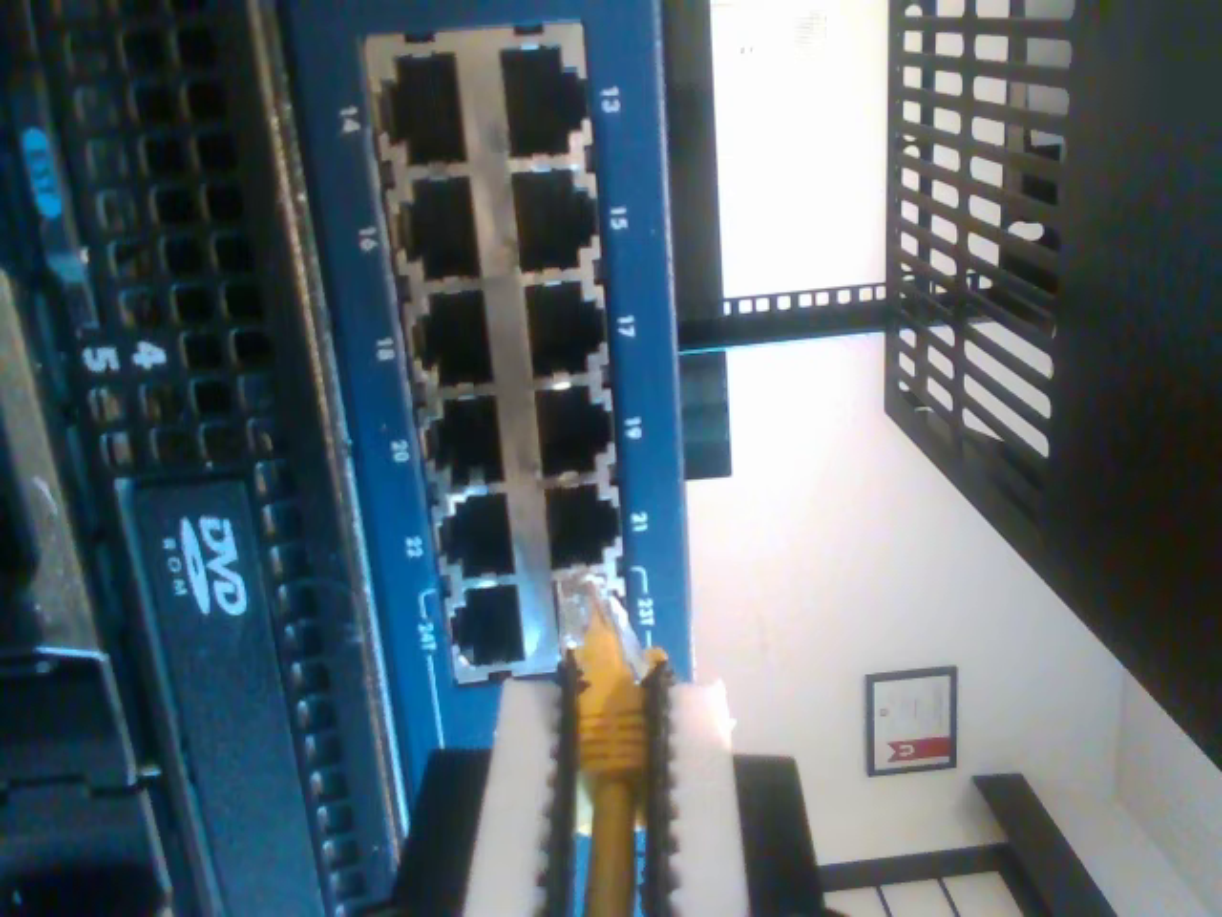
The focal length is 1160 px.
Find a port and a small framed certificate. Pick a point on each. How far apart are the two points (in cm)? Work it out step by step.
Port: at (566, 325), depth ≈ 15.3 cm
Small framed certificate: at (909, 705), depth ≈ 380.9 cm
Difference across the image ≈ 125.7 cm
Depth difference = 380.9 - 15.3 = 365.6 cm
Distance = √(difference across the image² + depth difference²) = √(125.7² + 365.6²) = 386.6 cm
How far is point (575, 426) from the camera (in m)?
0.158
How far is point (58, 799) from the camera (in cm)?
15.7
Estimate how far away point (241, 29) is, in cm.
12.8
